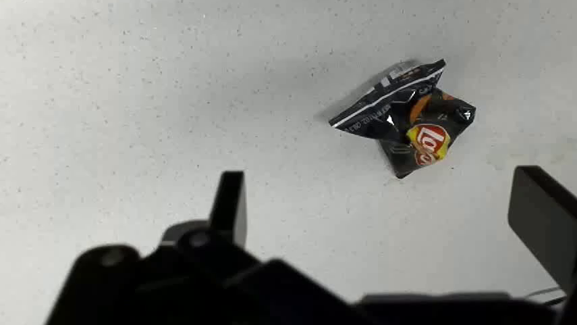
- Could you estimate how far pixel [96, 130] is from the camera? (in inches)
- 19.6 in.
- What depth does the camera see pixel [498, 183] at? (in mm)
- 660 mm.
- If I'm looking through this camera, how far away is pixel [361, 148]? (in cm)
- 58.2 cm.
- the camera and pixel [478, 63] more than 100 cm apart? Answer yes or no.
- No.
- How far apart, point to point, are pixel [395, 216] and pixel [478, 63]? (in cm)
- 21.8 cm.
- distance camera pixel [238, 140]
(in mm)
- 539 mm.
